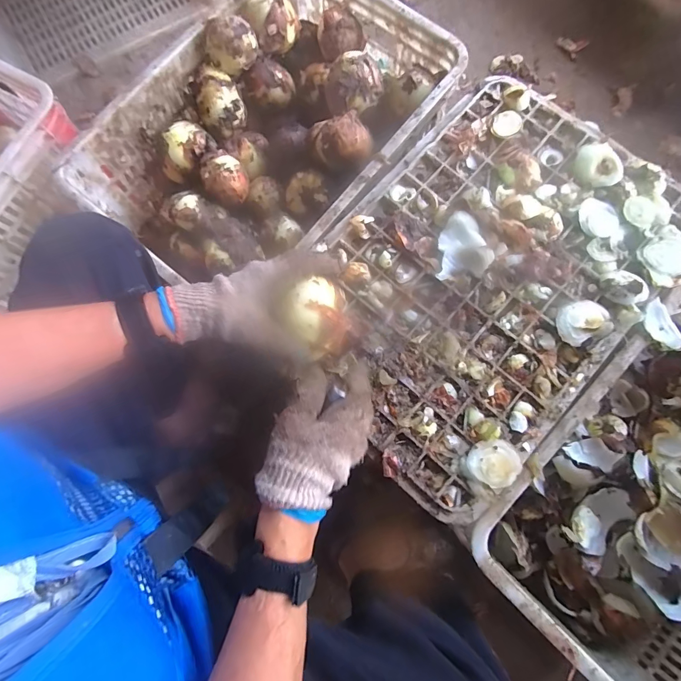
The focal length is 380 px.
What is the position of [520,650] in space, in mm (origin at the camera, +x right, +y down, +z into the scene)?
(313, 537, 650)

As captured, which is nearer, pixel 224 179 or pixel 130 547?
pixel 130 547

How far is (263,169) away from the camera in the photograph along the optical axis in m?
0.63

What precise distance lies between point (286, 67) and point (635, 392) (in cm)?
81.5

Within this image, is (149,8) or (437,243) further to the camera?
(149,8)

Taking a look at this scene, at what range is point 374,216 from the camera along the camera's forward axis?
49.2 centimetres

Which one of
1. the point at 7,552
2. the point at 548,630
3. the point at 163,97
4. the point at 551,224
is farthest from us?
the point at 163,97

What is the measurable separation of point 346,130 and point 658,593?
2.622 ft

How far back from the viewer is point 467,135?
19.66 inches

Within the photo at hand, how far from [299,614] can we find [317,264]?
292mm

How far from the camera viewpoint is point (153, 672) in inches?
8.04

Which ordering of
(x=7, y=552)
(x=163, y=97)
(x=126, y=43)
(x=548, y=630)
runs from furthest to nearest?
(x=126, y=43)
(x=163, y=97)
(x=548, y=630)
(x=7, y=552)

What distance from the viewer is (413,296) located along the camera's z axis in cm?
45.8

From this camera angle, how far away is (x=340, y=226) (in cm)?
48.1

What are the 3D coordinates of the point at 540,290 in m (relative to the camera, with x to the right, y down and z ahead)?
(0.242, -0.061, 0.454)

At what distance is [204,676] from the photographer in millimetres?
270

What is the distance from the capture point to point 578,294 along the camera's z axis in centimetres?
45.7

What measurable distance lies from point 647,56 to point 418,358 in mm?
1095

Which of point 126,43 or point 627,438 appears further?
point 126,43

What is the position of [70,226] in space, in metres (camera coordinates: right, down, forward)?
(-0.276, -0.117, 0.384)

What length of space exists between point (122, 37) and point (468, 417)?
3.600 ft

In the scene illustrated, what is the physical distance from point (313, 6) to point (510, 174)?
466mm

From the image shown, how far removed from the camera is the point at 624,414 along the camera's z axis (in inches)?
25.28
